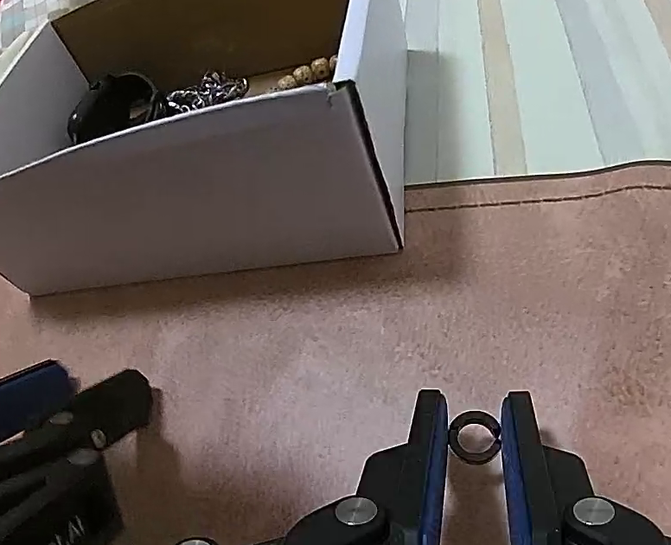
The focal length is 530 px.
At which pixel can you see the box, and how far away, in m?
[174, 195], 0.155 m

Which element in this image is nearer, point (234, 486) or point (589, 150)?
point (234, 486)

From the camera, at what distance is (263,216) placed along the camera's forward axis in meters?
0.162

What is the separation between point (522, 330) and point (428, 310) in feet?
0.095

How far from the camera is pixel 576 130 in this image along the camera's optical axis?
18.0 cm

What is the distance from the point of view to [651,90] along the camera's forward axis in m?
0.179

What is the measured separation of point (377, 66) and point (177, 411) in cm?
12.4

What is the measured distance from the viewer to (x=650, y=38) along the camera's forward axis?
19.4cm

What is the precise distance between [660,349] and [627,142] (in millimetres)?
84

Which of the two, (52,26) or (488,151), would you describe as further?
(52,26)

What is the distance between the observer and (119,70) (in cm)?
25.3

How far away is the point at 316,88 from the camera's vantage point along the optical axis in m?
0.119

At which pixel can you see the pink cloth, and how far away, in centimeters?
[563, 289], 14.9 centimeters

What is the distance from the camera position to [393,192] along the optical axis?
0.530ft

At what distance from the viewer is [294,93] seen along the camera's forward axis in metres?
0.120

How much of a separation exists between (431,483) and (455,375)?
6.3cm

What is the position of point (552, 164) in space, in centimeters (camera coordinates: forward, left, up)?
(17.5, -7.6, 3.9)

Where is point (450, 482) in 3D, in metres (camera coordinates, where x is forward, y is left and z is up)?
(0.131, -0.028, -0.056)

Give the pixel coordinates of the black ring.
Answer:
(476, 436)
